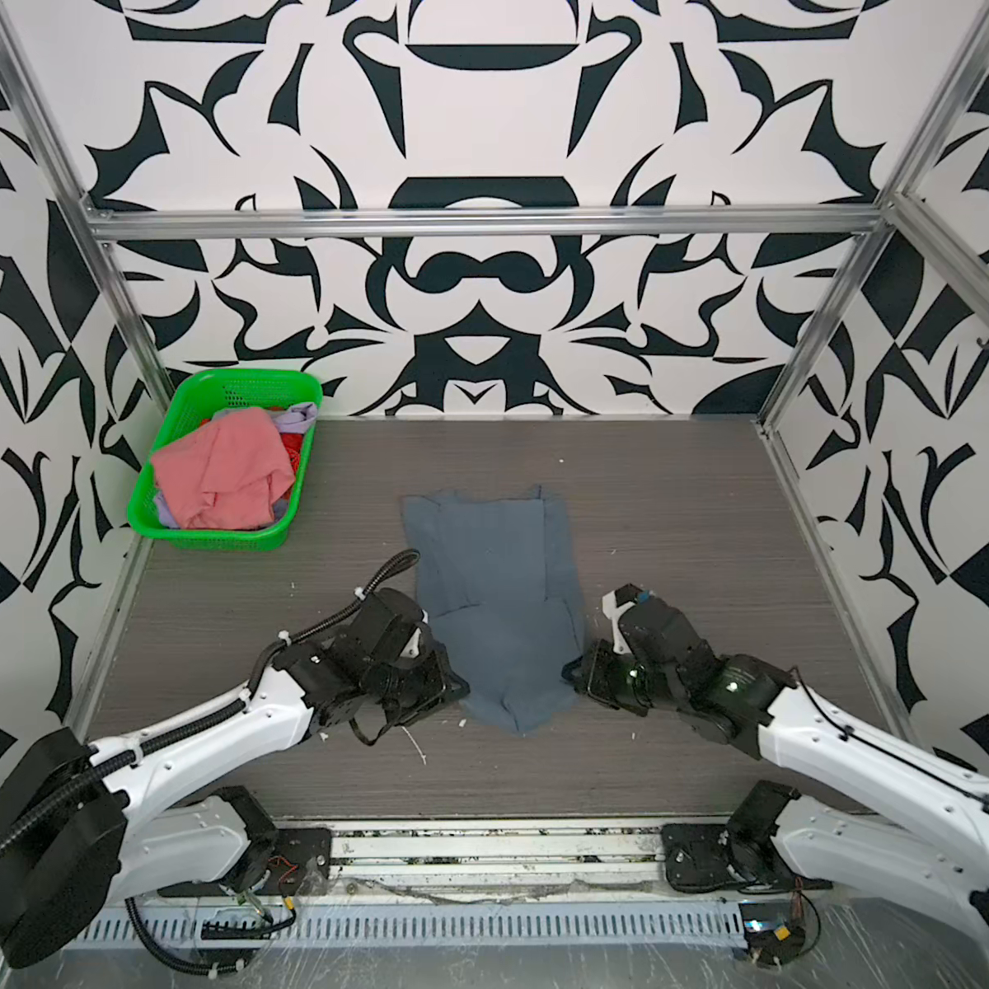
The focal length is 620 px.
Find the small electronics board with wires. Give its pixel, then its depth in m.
(771, 932), 0.719 m
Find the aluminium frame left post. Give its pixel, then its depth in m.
(4, 46), 0.765 m
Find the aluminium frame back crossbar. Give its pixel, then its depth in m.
(699, 213), 0.979 m
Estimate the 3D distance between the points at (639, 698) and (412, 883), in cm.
35.2
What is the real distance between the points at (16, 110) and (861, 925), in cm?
143.6
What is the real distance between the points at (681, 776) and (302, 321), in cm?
92.8
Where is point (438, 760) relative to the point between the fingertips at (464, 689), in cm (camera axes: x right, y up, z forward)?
-3.5, -10.5, 2.9
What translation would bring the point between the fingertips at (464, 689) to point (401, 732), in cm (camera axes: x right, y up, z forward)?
-8.5, -7.5, 4.8
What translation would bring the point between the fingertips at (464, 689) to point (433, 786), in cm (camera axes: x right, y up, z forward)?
-3.9, -12.8, 0.4
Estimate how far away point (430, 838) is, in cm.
78.4
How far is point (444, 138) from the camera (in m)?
0.882
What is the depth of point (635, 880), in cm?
74.2
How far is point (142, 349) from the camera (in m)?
1.112
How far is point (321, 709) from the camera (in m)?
0.580
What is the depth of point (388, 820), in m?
0.775
